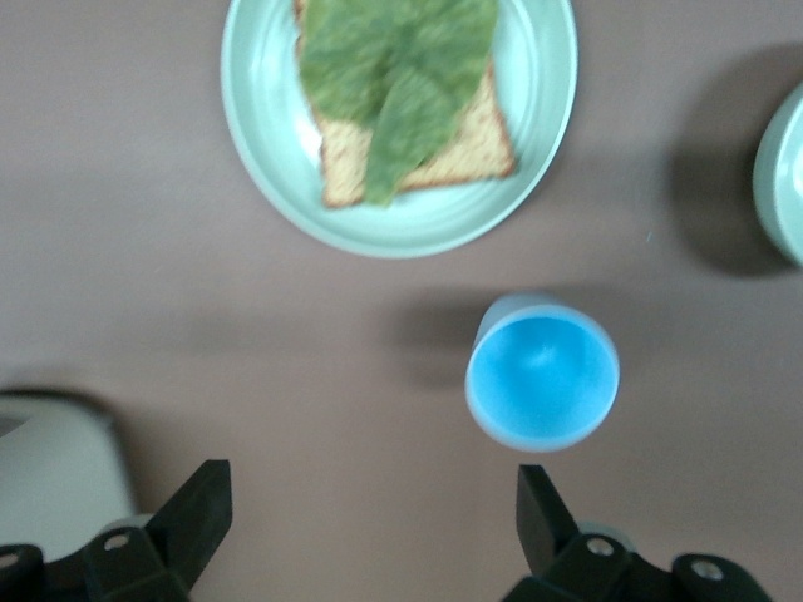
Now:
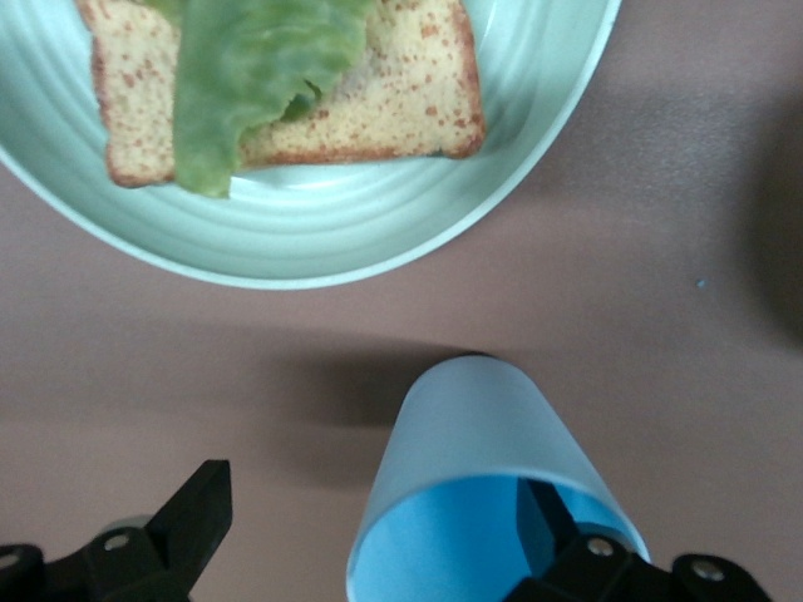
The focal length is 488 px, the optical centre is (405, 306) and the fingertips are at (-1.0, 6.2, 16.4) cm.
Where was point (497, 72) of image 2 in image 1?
[516, 136]
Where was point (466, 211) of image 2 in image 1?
[507, 205]
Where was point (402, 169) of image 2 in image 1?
[470, 189]
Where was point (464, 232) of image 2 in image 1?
[507, 218]
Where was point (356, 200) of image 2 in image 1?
[447, 207]
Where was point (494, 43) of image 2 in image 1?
[514, 122]
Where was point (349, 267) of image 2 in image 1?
[446, 240]
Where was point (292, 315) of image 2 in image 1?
[415, 274]
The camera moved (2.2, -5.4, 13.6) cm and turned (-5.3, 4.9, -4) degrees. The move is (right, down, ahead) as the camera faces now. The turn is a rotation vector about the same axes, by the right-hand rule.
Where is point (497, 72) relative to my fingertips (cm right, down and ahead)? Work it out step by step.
Same point in image 1: (516, 136)
Lens distortion: small, but the point shifts too little to triangulate reliably
Depth by eye ≈ 14.7 cm
Right of the camera = (x − centre x) × depth / focal length = (497 − 405) × 14.7 / 488 = 2.8 cm
Down from the camera = (y − centre y) × depth / focal length = (72 − 306) × 14.7 / 488 = -7.0 cm
From the fingertips = (right, down, depth) − fingertips = (2.8, -7.0, 14.7) − (-1.0, 6.2, 16.4) = (3.8, -13.2, -1.7) cm
Would closing now pinch that exact spot? no
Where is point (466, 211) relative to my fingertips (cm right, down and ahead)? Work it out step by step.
Same point in image 1: (507, 205)
Lens distortion: small
Without the rotation = (507, 205) rotated by (5.3, -4.9, 4) degrees = (474, 165)
Disparity in y = 165 − 211 = -46 px
Pixels from centre = 165 − 306 = -141 px
Depth = (focal length × move down − pixels from centre × move ahead) / disparity = (488 × (-5.4) − (-141) × 13.6) / (-46) = (-2635.2 − (-1917.6)) / (-46) = -717.6 / (-46) = 15.6 cm
Right of the camera = (x − centre x) × depth / focal length = (466 − 405) × 15.6 / 488 = 1.9 cm
Down from the camera = (y − centre y) × depth / focal length = (211 − 306) × 15.6 / 488 = -3.0 cm
From the fingertips = (right, down, depth) − fingertips = (1.9, -3.0, 15.6) − (-1.0, 6.2, 16.4) = (2.9, -9.2, -0.8) cm
Would closing now pinch that exact spot? no
